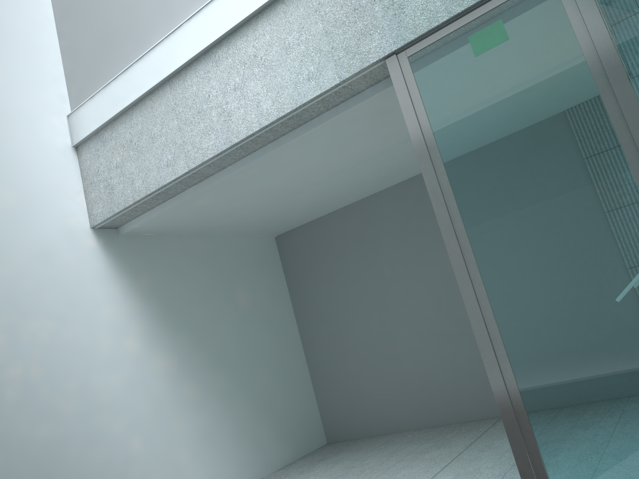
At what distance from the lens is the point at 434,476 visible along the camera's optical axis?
122 inches

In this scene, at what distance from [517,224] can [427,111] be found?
0.64 metres

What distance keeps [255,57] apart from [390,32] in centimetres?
83

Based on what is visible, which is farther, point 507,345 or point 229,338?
point 229,338

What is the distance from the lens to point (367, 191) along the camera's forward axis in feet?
15.6

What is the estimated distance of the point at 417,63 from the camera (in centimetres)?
251

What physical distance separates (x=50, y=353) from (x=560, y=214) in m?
2.95

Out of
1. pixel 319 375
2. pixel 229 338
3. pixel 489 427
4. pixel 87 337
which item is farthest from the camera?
pixel 319 375

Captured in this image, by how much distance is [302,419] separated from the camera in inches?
194

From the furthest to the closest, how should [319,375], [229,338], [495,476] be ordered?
[319,375] > [229,338] > [495,476]

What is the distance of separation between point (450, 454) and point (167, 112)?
2780 millimetres

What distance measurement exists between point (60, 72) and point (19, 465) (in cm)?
270

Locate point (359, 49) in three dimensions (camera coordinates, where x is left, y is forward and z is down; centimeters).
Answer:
(-19, 266, -82)

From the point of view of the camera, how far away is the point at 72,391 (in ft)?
11.1

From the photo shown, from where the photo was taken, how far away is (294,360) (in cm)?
510

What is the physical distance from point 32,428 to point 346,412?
2.68 m

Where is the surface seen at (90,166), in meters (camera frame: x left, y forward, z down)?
(1.61, 3.89, -0.38)

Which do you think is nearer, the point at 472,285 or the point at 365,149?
the point at 472,285

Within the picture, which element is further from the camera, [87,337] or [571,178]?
[87,337]

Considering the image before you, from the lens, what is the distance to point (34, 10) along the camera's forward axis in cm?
412

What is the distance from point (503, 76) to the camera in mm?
2290

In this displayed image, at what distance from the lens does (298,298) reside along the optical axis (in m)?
5.31

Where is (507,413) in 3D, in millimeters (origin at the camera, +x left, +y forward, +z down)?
(-755, 2227, 777)
